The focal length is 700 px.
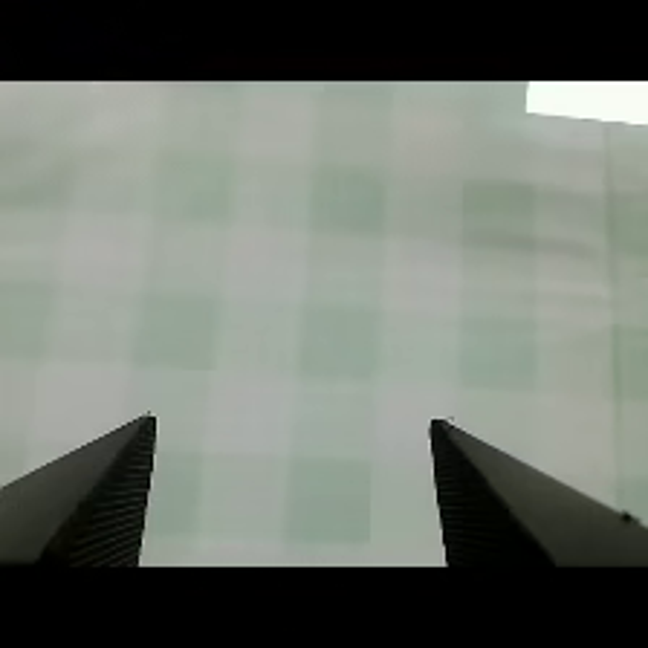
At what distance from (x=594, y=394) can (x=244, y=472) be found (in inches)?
6.86

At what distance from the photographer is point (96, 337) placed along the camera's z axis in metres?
0.323

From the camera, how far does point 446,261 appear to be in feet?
1.136

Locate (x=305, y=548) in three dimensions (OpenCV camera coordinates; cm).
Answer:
(0.1, 9.5, 31.1)

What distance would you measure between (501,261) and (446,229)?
32mm

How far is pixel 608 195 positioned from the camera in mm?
363

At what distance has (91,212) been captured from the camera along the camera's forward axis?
33.6 centimetres

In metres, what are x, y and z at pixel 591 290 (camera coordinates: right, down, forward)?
(0.146, -0.023, 0.351)

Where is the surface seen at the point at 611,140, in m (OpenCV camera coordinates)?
(0.165, -0.104, 0.370)

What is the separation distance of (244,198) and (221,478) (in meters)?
0.136

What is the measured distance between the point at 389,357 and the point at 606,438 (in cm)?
11.3

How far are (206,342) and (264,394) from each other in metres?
0.037

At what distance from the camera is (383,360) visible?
333 mm

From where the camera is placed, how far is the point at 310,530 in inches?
12.32

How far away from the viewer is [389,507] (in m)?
0.319

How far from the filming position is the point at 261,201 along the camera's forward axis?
0.345m

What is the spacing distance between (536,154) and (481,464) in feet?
0.987

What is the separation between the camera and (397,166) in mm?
355
